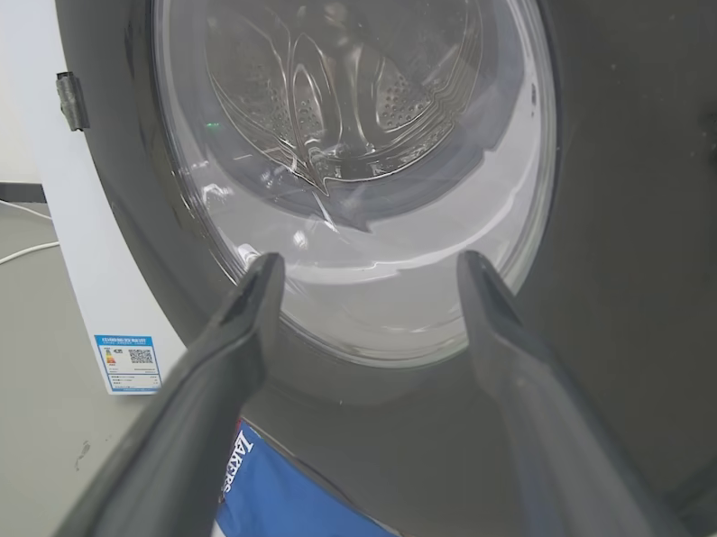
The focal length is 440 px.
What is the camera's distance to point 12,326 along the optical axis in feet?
2.524

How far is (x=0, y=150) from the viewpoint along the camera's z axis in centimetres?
100.3

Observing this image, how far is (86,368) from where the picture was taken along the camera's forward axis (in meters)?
0.710

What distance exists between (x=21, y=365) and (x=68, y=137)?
477mm

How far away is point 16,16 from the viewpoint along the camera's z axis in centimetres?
34.9

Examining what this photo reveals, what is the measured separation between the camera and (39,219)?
3.385ft

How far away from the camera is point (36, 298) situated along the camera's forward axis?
2.721 ft

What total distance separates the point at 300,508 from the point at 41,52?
48.2cm

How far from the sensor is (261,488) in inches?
18.24

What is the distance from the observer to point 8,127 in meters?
0.974

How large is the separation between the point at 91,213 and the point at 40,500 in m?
0.365

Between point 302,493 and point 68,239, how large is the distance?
1.192ft

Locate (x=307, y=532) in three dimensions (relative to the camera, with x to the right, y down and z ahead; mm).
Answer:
(-49, 257, 444)

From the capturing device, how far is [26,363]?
710mm

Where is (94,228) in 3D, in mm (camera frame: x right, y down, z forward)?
(-281, -43, 474)

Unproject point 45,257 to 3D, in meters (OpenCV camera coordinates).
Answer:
(-0.648, -0.024, 0.924)
